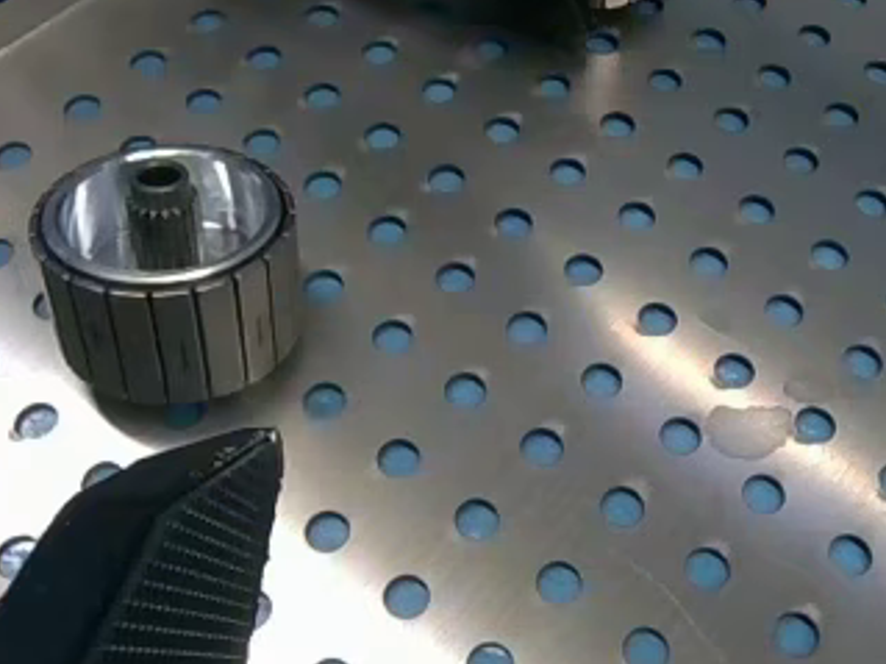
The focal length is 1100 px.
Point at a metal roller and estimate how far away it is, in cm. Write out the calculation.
Location: (162, 245)
Endpoints: (156, 147), (177, 402)
Span in pixels = √((177 − 156)² + (402 − 147)²) = 256 px
True span ≈ 4.2 cm
Distance from the camera = focal length × true span / span in pixels = 1100 × 4.2 / 256 = 18.0 cm
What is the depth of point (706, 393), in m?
0.19
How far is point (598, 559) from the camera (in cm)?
17.5
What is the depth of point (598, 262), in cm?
20.7
